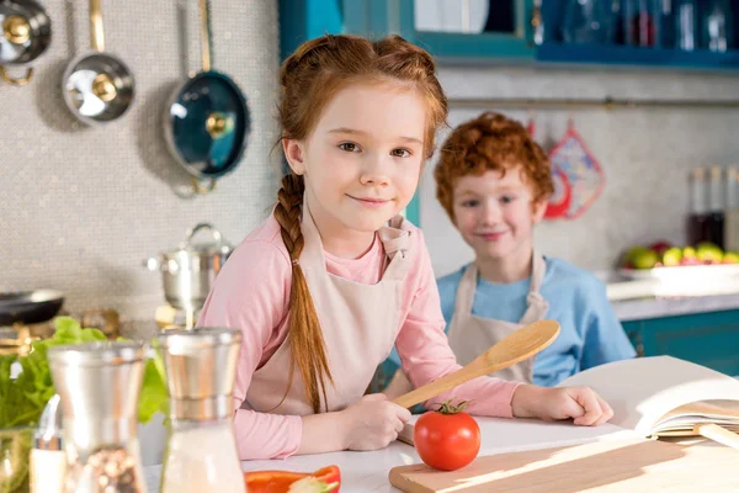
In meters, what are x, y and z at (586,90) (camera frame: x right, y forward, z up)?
(0.79, 3.48, 0.57)

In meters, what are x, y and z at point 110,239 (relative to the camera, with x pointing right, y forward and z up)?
(-0.70, 2.59, 0.02)

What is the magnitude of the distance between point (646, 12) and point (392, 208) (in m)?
2.48

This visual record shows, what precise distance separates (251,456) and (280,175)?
1.69m

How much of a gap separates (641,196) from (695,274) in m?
0.48

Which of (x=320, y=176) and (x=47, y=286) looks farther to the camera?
(x=47, y=286)

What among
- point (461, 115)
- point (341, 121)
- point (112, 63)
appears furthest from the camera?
point (461, 115)

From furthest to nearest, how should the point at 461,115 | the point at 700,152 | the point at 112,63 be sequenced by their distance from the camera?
the point at 700,152
the point at 461,115
the point at 112,63

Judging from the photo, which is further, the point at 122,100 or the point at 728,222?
the point at 728,222

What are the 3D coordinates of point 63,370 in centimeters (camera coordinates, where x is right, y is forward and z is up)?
(-19, 58, -7)

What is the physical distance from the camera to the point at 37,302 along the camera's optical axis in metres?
2.20

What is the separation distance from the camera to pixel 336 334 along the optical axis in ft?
4.19

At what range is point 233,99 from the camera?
8.77 ft

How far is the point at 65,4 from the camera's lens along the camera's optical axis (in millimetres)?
2514

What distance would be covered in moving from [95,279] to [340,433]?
159 centimetres

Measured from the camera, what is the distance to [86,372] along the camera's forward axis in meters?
0.58

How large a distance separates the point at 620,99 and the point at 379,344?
2522 mm

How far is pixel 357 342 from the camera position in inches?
51.1

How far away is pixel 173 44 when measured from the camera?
266 centimetres

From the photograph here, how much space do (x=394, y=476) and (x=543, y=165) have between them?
1.27 m

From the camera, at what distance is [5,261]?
2.46 meters

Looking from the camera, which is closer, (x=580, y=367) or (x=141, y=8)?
(x=580, y=367)

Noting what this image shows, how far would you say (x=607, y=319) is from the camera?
2.00 meters
